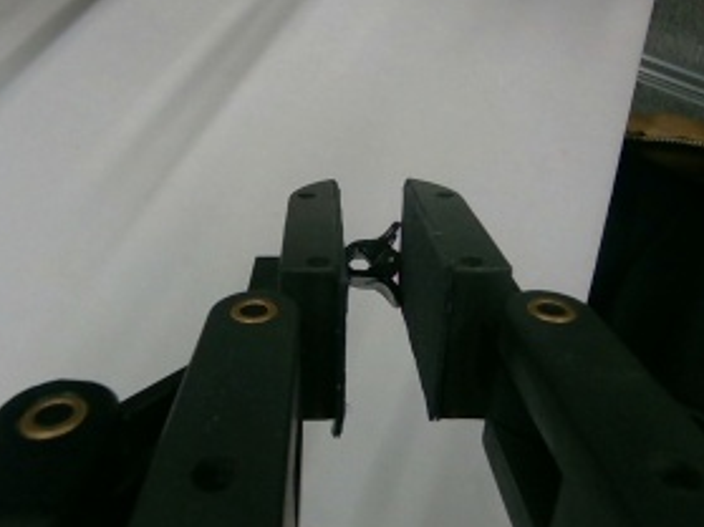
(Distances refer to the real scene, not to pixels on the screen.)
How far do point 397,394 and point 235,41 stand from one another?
5.73 inches

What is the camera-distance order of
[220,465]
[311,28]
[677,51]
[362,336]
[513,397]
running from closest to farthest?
[220,465]
[513,397]
[362,336]
[311,28]
[677,51]

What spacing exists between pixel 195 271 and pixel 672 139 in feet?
0.76

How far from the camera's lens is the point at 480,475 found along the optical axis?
0.462ft

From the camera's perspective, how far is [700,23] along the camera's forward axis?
4.096 ft

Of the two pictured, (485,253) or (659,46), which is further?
(659,46)

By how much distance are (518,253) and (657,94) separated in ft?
3.84

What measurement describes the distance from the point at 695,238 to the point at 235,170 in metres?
0.20

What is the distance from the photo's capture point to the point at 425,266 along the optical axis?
0.303 feet

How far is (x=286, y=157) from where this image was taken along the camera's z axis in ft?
0.60

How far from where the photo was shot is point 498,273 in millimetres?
82

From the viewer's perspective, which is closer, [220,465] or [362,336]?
[220,465]

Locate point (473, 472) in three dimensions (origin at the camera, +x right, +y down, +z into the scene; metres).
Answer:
(0.031, 0.053, 0.141)

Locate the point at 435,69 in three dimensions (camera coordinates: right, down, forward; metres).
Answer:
(0.032, -0.074, 0.208)

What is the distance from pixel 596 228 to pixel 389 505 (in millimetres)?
110

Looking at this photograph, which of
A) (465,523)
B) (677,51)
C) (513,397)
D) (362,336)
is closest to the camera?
(513,397)

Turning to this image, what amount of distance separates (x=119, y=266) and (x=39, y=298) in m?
0.02

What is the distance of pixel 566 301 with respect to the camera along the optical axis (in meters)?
0.08

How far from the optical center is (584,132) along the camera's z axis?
20.0 centimetres

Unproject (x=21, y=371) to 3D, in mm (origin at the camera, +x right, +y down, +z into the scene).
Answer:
(-88, 29, 141)

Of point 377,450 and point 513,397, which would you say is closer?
point 513,397

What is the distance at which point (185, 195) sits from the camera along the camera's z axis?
0.17 meters

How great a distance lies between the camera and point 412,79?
0.671ft
